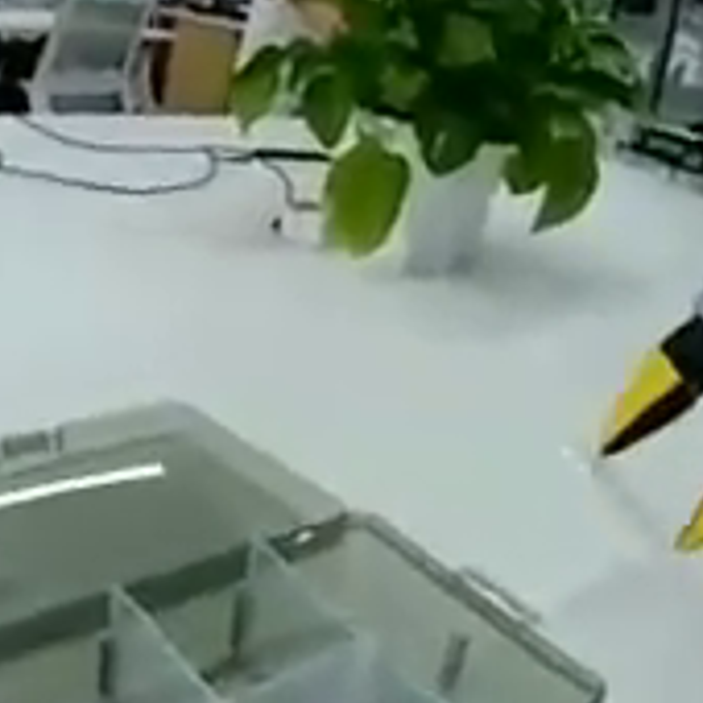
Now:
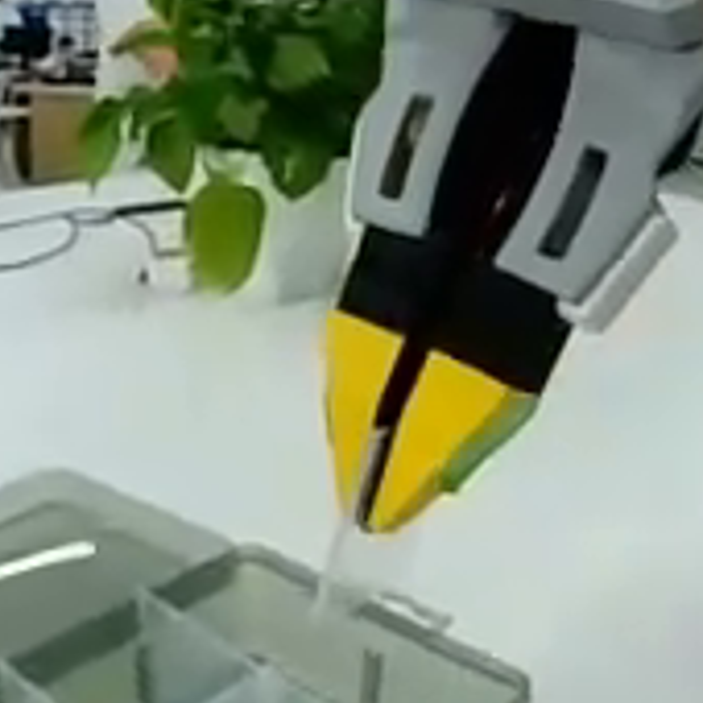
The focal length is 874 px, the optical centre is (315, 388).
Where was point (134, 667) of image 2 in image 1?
[232, 610]
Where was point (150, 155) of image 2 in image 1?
[305, 107]
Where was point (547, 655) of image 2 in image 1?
[618, 667]
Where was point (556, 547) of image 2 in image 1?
[640, 565]
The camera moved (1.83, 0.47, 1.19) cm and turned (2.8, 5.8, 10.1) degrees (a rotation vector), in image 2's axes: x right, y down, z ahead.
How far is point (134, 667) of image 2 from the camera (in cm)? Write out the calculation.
Match in image 1: (232, 610)
Lens distortion: too large to triangulate
Estimated depth ≈ 27.7 cm
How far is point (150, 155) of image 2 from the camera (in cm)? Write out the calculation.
Match in image 1: (305, 107)
Lens distortion: too large to triangulate
Estimated depth ≈ 71.3 cm
